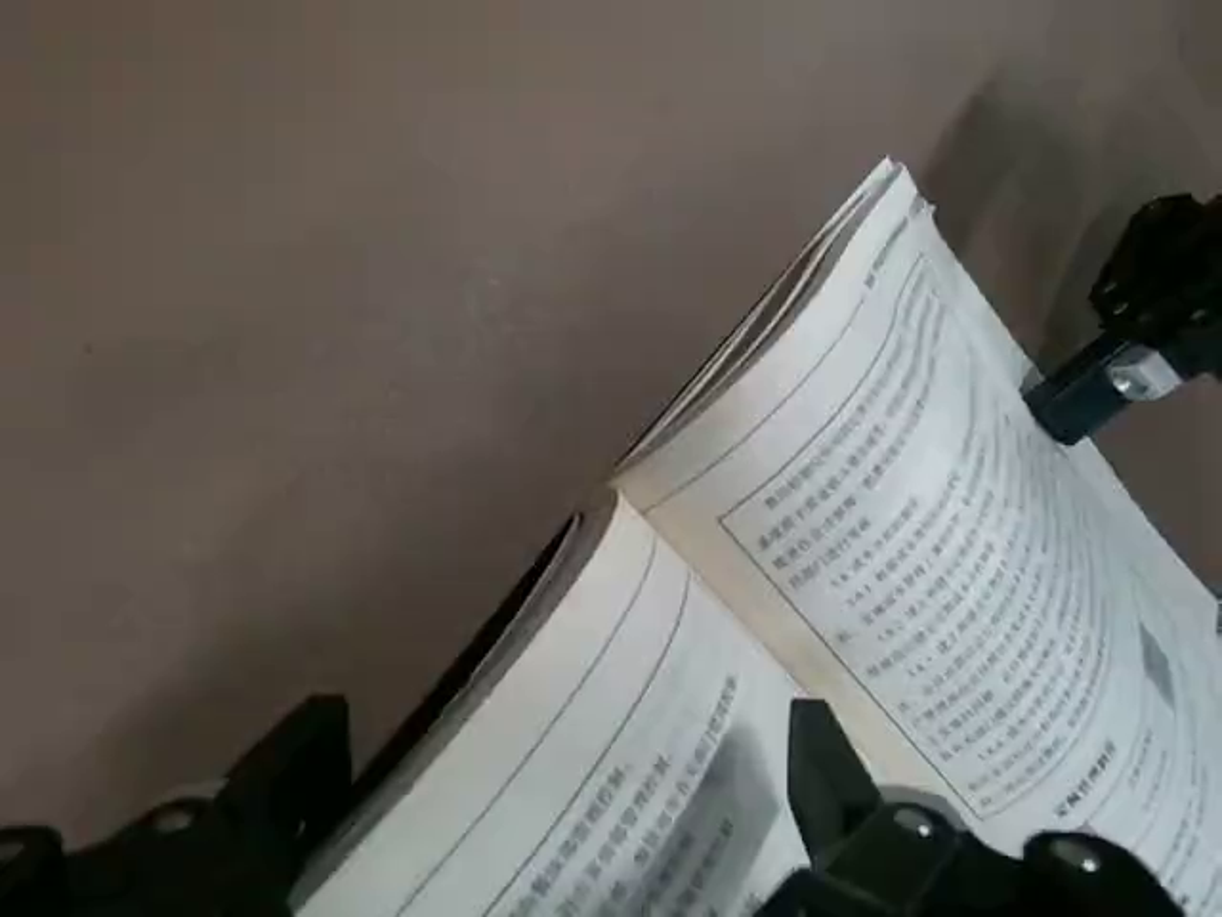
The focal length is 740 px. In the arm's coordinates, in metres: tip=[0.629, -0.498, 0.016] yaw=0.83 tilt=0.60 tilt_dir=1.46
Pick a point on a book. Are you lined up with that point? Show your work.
Book: pixel (917, 495)
Spot straight below the gripper: (575, 709)
Error right in the picture ≈ 0.089 m
Error up in the picture ≈ 0.050 m
Picture right, in the arm's axes = (cos(yaw), sin(yaw)) = (cos(0.83), sin(0.83)) = (0.675, 0.738)
Picture up, in the arm's axes = (-sin(yaw), cos(yaw)) = (-0.738, 0.675)
Move = error right · picture right + error up · picture up = 0.089 · (0.675, 0.738) + 0.050 · (-0.738, 0.675) = (0.023, 0.099) m
Target = tip + move = (0.629, -0.498) + (0.023, 0.099) = (0.652, -0.399) m
Distance to move = √(0.023² + 0.099²) = 0.102 m
Lined up (within 0.02 m)? 0.102 ≥ 0.02, so no
